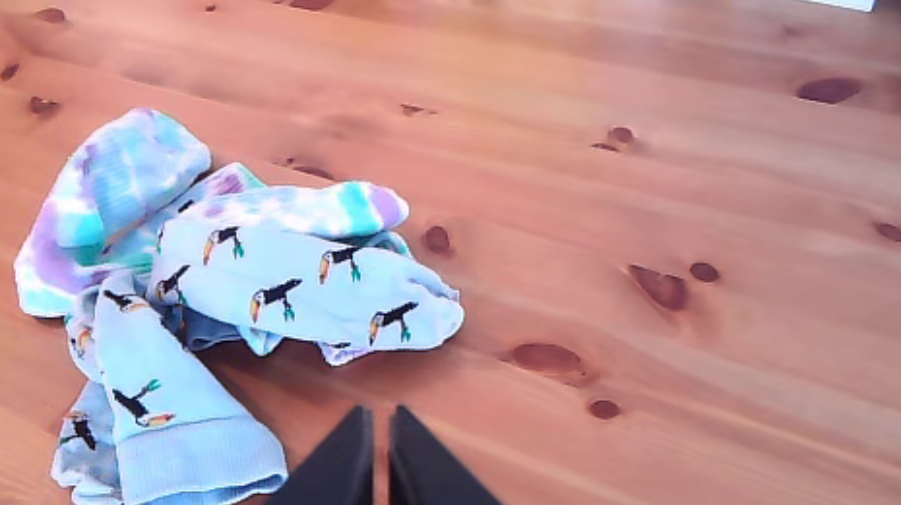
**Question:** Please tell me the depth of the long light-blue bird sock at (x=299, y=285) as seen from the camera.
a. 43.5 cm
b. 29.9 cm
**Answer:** a

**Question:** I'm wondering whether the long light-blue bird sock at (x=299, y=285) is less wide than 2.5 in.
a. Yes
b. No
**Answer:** a

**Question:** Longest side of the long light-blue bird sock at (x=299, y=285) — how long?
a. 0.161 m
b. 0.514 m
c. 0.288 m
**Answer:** a

